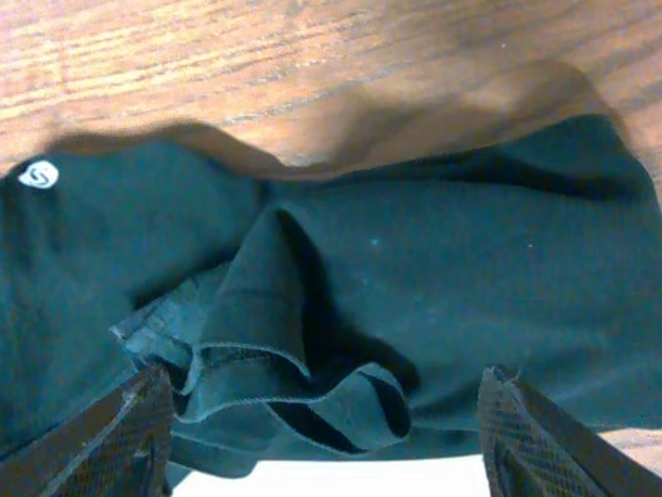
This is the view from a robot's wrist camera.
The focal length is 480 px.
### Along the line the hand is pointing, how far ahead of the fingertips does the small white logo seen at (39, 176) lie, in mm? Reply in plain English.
The small white logo seen at (39, 176) lies ahead of the gripper tips, along the gripper axis, by 169 mm.

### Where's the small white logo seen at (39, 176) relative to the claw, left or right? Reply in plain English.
Horizontally, the small white logo seen at (39, 176) is offset from the gripper to the left.

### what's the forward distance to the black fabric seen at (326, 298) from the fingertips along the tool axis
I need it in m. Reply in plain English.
Only counting the approach direction, the black fabric seen at (326, 298) is forward of the fingertip plane by 0.114 m.

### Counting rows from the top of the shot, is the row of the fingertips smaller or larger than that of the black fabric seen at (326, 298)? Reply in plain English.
The row number is larger for the fingertips.

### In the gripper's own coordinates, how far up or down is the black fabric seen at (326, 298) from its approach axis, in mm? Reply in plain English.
The TCP, moving up or down in the gripper's own frame to center on the black fabric seen at (326, 298), needs to go 49 mm down.

